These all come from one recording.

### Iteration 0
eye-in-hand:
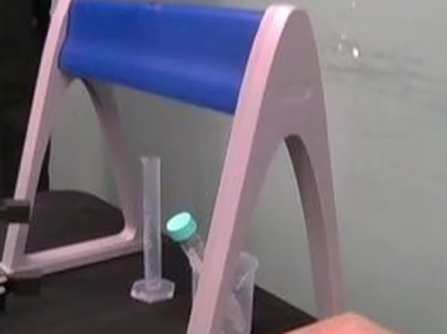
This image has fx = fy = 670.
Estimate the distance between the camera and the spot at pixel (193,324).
Roughly 43.8 centimeters.
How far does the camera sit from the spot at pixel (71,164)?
Roughly 149.4 centimeters.
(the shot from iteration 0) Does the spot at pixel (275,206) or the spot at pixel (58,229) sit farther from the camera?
The spot at pixel (275,206).
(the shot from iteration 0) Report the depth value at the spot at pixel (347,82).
Roughly 87.9 centimeters.

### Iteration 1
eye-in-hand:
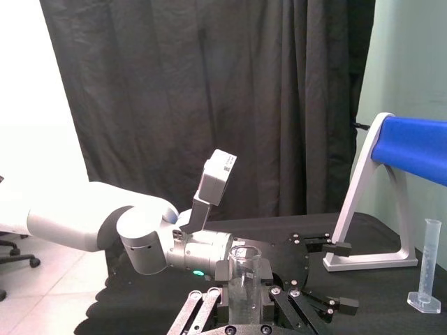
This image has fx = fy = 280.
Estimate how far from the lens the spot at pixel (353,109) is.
Roughly 99.4 centimeters.
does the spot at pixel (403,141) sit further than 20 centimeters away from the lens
Yes.
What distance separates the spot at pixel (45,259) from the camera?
Roughly 198.7 centimeters.
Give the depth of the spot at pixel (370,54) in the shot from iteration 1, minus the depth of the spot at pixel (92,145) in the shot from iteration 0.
-32.5 centimeters.
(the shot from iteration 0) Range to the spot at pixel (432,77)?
Roughly 77.8 centimeters.
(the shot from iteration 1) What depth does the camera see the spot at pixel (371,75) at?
Roughly 113.4 centimeters.
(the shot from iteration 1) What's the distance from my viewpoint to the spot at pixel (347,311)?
Roughly 28.2 centimeters.
